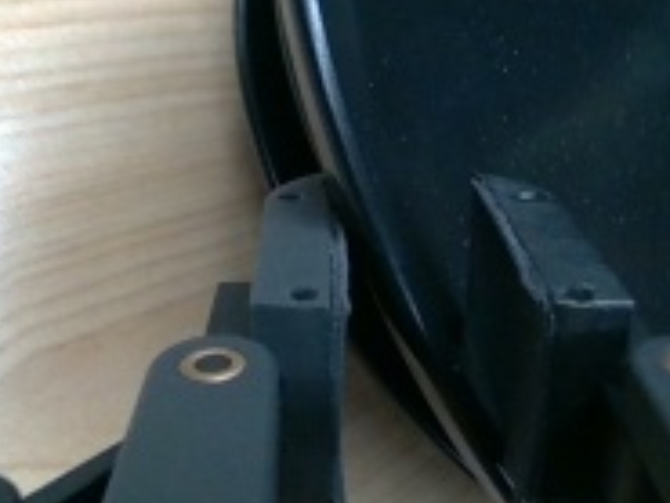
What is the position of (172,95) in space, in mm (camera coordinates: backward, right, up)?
(-176, -37, 35)

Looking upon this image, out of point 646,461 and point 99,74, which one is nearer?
point 646,461

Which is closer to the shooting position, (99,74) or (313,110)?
(313,110)

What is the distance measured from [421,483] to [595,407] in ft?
0.34

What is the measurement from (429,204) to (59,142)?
0.07 metres

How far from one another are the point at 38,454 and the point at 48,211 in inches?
1.76

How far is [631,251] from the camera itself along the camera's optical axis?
19.2cm

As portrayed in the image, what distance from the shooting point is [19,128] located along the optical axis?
0.498 feet

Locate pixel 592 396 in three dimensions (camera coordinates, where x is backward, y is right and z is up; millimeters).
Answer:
(-77, 25, -14)

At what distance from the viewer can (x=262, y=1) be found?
16.4 centimetres

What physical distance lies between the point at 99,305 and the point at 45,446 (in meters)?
0.03

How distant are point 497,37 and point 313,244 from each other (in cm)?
11.3

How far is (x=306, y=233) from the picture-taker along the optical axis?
0.09 m

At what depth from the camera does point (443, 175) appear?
15.1 cm

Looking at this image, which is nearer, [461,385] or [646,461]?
[646,461]

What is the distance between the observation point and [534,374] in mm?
79

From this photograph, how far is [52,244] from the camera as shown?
147 mm

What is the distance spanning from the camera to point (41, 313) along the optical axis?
0.14 metres

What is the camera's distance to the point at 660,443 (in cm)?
6.4

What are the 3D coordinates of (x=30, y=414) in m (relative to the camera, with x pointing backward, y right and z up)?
(-0.134, -0.051, -0.027)

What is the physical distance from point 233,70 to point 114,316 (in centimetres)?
7.2

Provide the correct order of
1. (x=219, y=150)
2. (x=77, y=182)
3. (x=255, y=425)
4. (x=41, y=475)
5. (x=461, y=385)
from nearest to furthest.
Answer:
(x=255, y=425)
(x=461, y=385)
(x=41, y=475)
(x=77, y=182)
(x=219, y=150)

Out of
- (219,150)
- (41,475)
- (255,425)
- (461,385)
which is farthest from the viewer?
(219,150)
